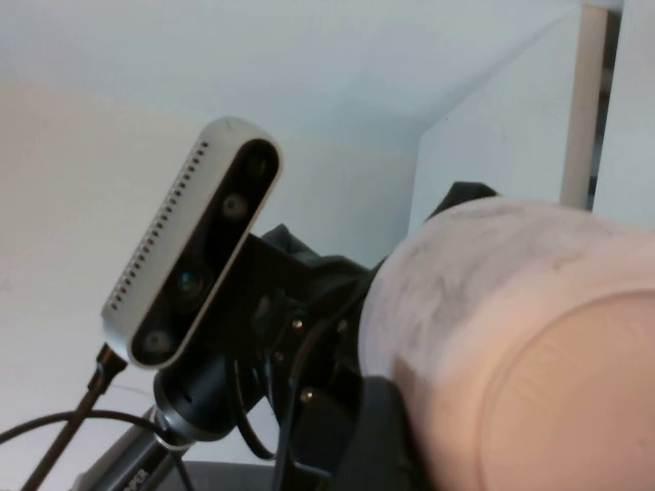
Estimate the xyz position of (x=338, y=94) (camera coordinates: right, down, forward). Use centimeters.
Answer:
(2.4, -30.9, 117.0)

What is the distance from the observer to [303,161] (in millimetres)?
1441

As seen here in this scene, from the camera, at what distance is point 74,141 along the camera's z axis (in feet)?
4.29

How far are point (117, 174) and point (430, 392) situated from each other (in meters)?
1.33

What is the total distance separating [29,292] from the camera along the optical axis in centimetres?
129.4

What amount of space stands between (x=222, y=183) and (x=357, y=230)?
1268 millimetres

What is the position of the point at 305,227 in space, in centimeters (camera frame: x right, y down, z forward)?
(-4.7, -7.3, 144.5)

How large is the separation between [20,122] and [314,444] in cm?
131.6

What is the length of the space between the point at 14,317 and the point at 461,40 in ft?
3.35

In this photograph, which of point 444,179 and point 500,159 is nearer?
point 500,159

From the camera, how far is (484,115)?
3.209ft

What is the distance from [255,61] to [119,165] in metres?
0.43

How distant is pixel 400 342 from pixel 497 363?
33 millimetres

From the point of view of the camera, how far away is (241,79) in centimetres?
115.7

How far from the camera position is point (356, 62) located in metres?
1.01

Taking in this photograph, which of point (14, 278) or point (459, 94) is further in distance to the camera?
point (14, 278)

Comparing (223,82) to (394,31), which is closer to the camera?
(394,31)

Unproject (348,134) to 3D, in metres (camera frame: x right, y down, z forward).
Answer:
(0.051, -0.280, 1.393)

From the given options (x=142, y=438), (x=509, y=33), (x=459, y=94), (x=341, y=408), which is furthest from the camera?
(x=459, y=94)

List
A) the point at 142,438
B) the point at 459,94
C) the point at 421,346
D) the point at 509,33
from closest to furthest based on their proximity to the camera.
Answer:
the point at 421,346
the point at 142,438
the point at 509,33
the point at 459,94

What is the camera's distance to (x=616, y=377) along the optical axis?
89 mm

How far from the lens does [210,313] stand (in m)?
0.23

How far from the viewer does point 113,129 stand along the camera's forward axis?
1.32 m
